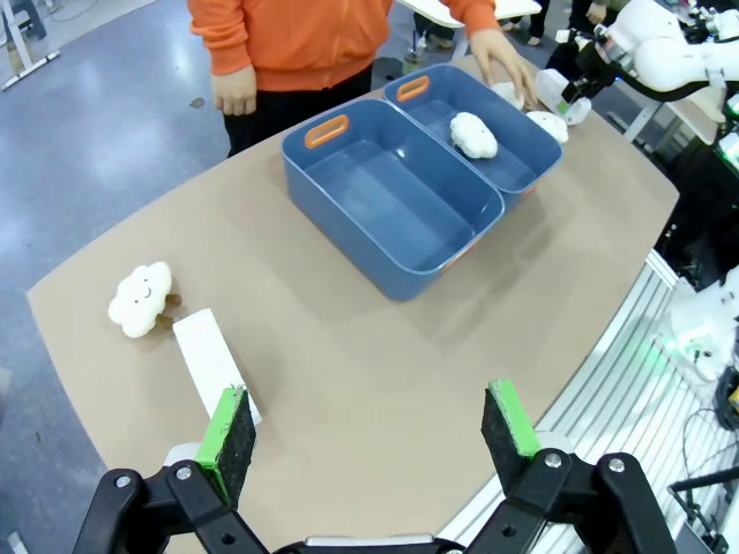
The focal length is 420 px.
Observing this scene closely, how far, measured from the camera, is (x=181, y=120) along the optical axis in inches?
73.30

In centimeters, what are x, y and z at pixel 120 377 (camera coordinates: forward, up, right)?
(45.1, -11.8, -31.1)

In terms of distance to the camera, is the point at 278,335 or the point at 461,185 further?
the point at 461,185

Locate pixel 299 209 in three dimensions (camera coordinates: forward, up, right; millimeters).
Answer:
(599, 108, -101)

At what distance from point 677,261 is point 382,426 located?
213.6cm

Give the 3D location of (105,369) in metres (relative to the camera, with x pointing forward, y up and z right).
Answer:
(0.451, -0.110, -0.334)

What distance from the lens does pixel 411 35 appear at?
2421 mm

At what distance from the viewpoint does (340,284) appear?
0.557 meters

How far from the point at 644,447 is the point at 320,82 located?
98.0 cm

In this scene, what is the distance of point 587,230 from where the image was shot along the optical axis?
0.681 metres

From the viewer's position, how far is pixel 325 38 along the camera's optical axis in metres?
0.649

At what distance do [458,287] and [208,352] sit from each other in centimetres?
34.7

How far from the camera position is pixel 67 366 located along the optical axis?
44.2 centimetres

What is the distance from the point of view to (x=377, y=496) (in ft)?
1.443

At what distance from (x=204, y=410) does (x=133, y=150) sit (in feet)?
5.855

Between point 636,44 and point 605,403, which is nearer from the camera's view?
point 636,44

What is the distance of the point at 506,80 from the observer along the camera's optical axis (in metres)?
0.867

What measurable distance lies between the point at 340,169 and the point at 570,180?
450 mm

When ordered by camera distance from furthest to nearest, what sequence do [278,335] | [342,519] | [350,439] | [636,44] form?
[636,44] > [278,335] > [350,439] > [342,519]

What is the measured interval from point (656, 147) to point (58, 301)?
3370mm

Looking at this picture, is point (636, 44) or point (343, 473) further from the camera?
point (636, 44)

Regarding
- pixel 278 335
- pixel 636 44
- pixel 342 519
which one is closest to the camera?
pixel 342 519

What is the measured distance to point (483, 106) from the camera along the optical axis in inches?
27.90
